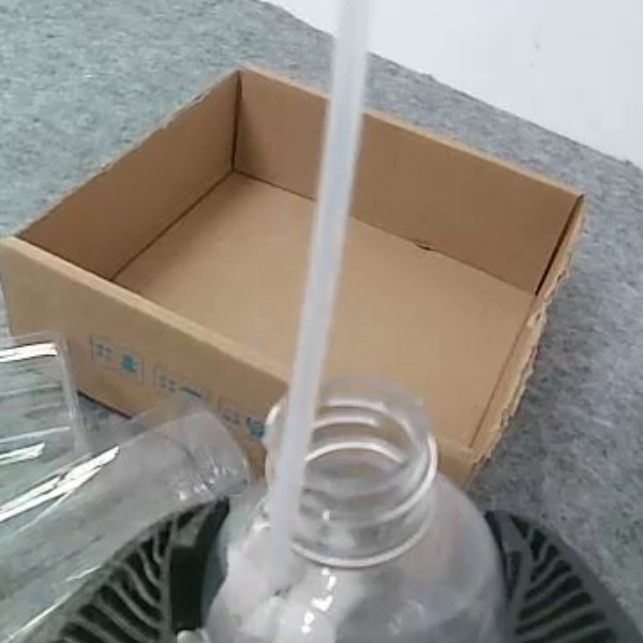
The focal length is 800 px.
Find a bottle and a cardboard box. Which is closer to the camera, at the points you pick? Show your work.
Bottle: at (353, 642), depth ≈ 10.1 cm
Cardboard box: at (167, 269), depth ≈ 32.8 cm
Compare the depths: 10.1 < 32.8
Closer to the camera: bottle
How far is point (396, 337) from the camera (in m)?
0.323
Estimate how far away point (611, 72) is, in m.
0.437
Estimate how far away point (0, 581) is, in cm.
20.6
